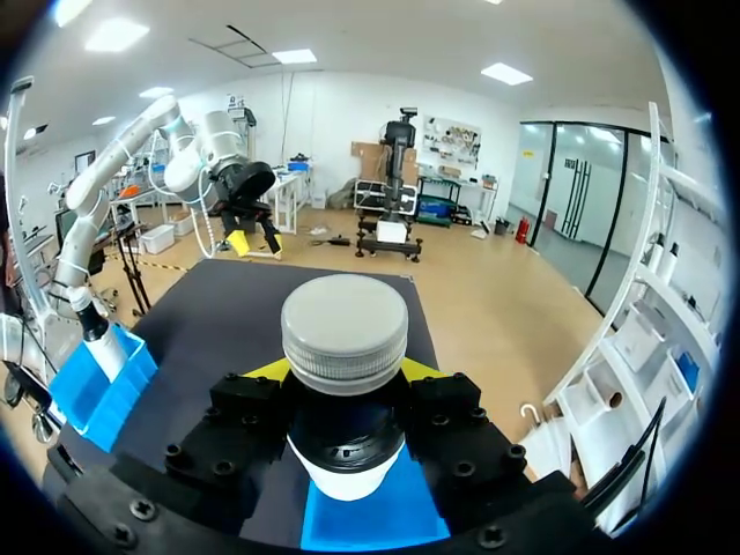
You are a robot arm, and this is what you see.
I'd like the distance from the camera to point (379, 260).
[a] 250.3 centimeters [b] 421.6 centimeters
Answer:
[a] 250.3 centimeters
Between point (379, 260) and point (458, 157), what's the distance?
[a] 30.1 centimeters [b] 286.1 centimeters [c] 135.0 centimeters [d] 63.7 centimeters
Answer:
[b] 286.1 centimeters
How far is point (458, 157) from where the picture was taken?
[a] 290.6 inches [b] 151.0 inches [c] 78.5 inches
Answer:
[b] 151.0 inches
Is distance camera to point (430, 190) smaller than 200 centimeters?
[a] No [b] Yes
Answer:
[a] No
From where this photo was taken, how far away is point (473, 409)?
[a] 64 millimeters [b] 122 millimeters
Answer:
[a] 64 millimeters
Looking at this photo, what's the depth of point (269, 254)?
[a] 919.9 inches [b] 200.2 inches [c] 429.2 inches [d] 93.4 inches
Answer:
[d] 93.4 inches
